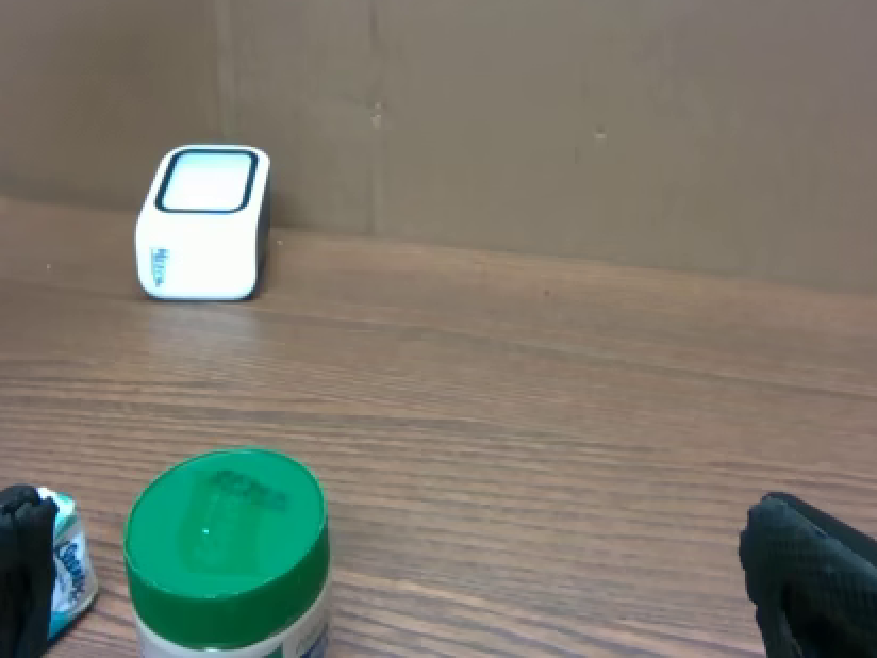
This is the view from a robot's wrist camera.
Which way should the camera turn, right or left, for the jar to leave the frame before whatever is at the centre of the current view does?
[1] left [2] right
2
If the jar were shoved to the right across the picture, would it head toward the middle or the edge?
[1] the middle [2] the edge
1
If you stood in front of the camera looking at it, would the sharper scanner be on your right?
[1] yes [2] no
1
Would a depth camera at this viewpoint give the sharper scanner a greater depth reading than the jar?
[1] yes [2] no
1
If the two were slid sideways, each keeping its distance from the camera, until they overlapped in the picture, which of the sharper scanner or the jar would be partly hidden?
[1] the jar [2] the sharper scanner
2
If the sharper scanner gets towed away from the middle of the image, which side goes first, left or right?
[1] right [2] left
2
